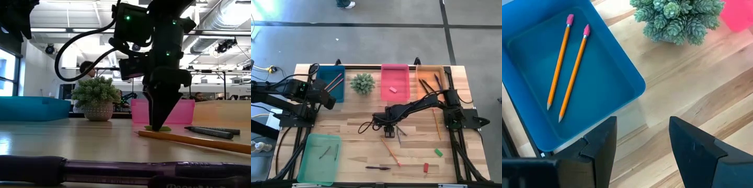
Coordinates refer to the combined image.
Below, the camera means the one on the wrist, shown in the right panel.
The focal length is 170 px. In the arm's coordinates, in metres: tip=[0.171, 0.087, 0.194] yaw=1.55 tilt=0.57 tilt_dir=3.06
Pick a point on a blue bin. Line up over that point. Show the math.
Blue bin: at (567, 78)
Where the gripper would land: (633, 130)
Error right in the image: about -0.127 m
Error up in the image: about 0.099 m
Image right, in the arm's axes = (cos(yaw), sin(yaw)) = (cos(1.55), sin(1.55)) = (0.021, 1.000)
Image up, in the arm's axes = (-sin(yaw), cos(yaw)) = (-1.000, 0.021)
Move = error right * image right + error up * image up = -0.127 * (0.021, 1.000) + 0.099 * (-1.000, 0.021) = (-0.102, -0.125) m
Goal = tip + move = (0.171, 0.087) + (-0.102, -0.125) = (0.069, -0.038) m
Distance to move = sqrt((-0.102)^2 + (-0.125)^2) = 0.161 m
Lined up before moving (within 0.02 m)? 0.161 >= 0.02, so no
